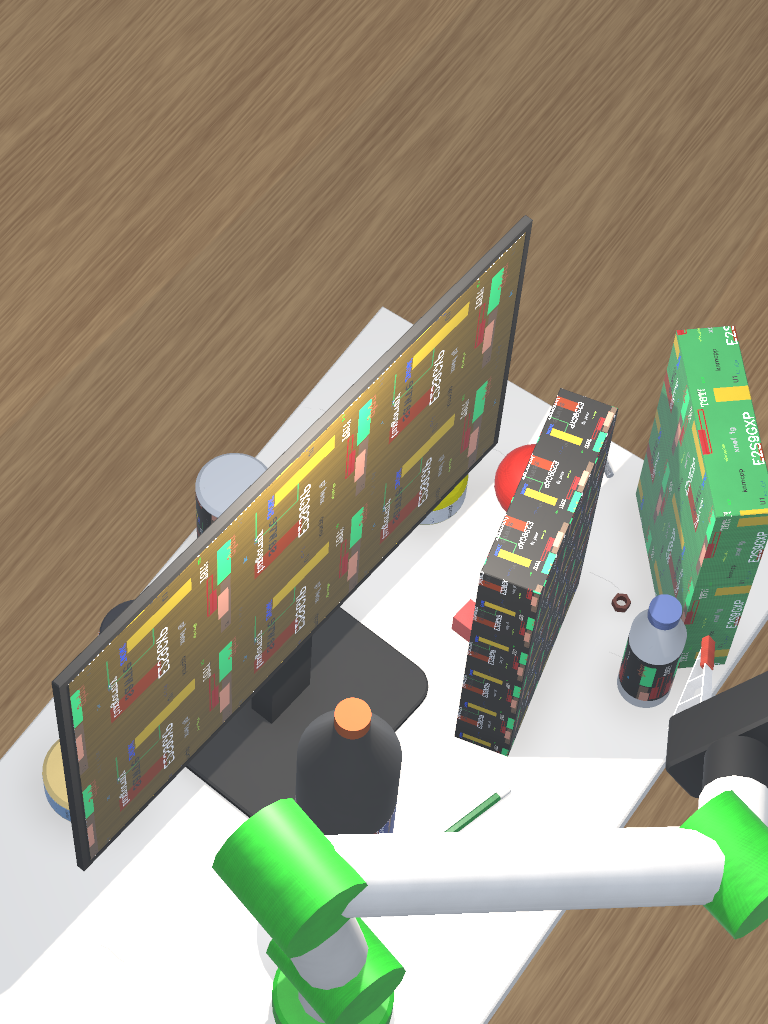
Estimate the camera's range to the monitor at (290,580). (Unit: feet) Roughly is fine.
Approximately 7 feet

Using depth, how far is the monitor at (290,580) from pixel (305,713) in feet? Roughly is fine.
Approximately 1 foot

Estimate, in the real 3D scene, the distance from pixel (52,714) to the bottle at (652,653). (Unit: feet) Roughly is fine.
Approximately 2 feet

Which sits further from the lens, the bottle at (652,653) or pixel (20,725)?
Pixel (20,725)

